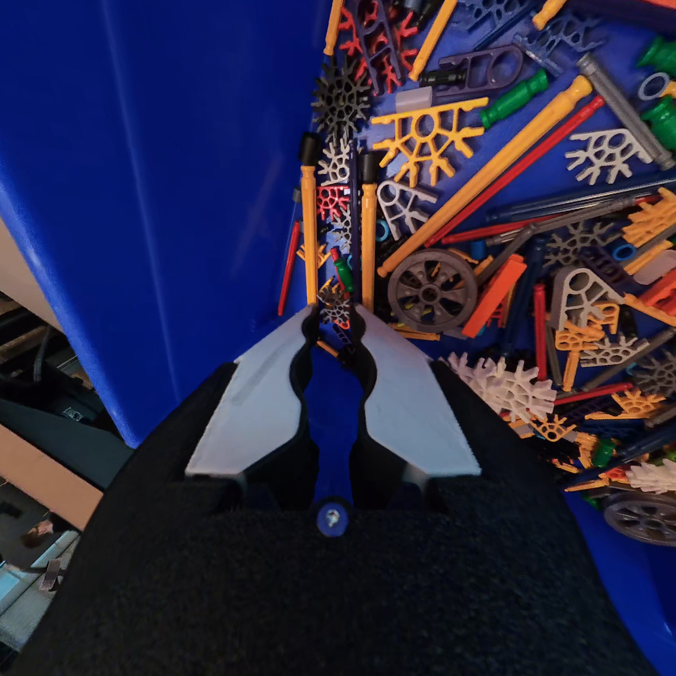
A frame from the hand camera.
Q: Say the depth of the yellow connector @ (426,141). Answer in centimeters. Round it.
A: Roughly 10 cm
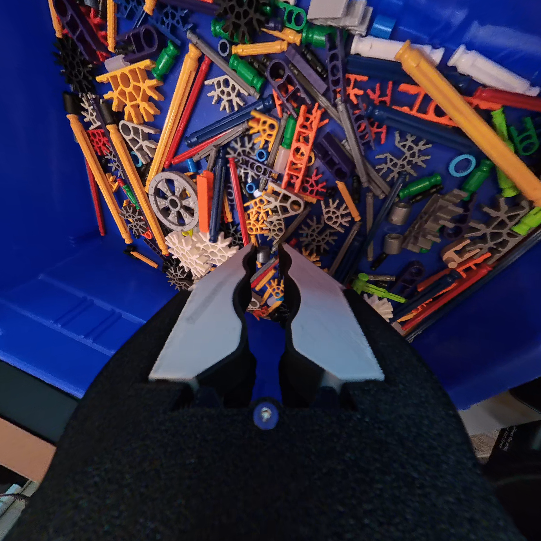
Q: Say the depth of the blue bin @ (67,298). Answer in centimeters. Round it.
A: Roughly 16 cm
